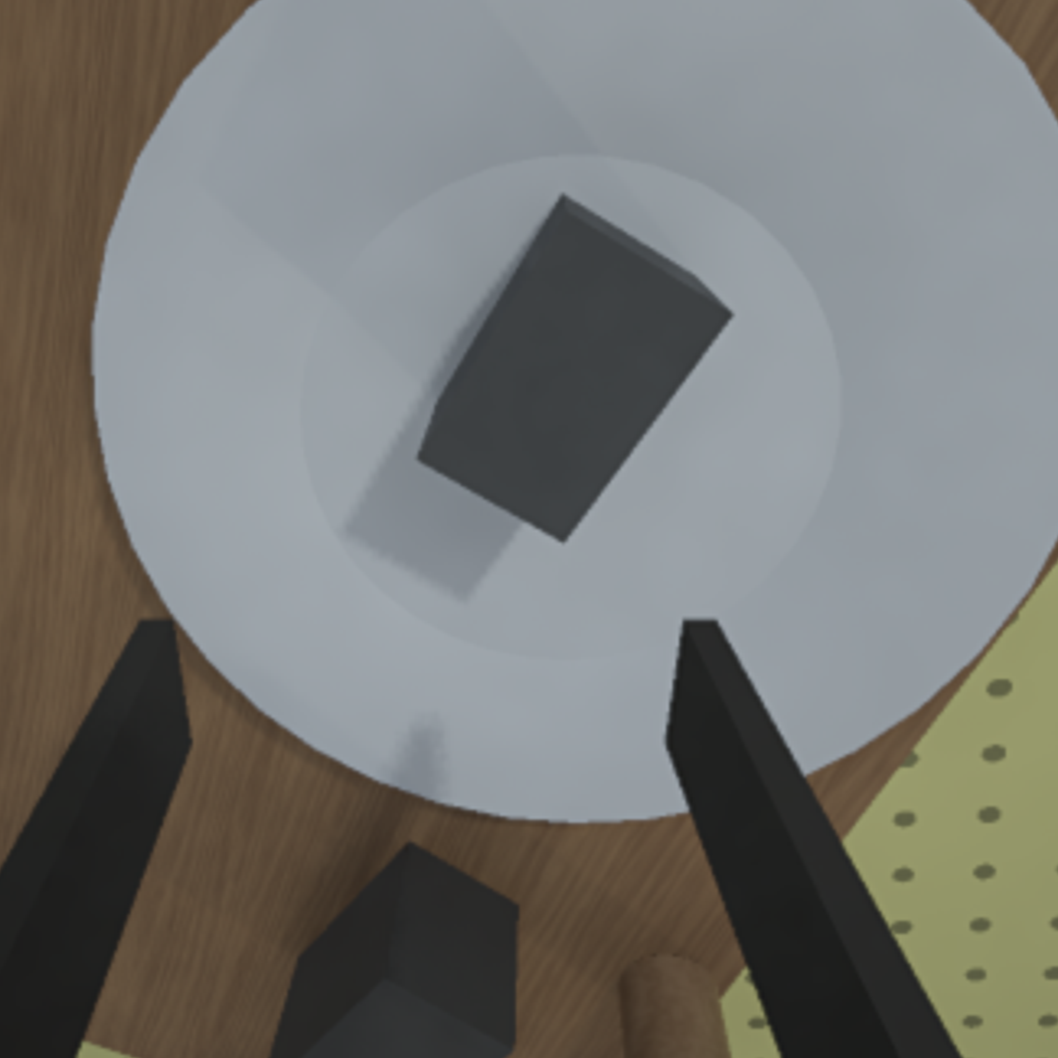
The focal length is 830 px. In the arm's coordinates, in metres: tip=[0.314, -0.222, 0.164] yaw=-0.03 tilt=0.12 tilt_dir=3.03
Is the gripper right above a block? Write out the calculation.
Block: at (569, 370)
Where the gripper would land: (472, 458)
Gap right in the picture ≈ 0.020 m
Gap up in the picture ≈ 0.034 m
Picture right, in the arm's axes = (cos(yaw), sin(yaw)) = (cos(-0.03), sin(-0.03)) = (1.000, -0.030)
Picture up, in the arm's axes = (-sin(yaw), cos(yaw)) = (0.030, 1.000)
Move = gap right × picture right + gap up × picture up = 0.020 × (1.000, -0.030) + 0.034 × (0.030, 1.000) = (0.021, 0.033) m
Goal = tip + move = (0.314, -0.222) + (0.021, 0.033) = (0.335, -0.189) m
Distance to move = √(0.021² + 0.033²) = 0.039 m
Lined up (within 0.02 m)? 0.039 ≥ 0.02, so no
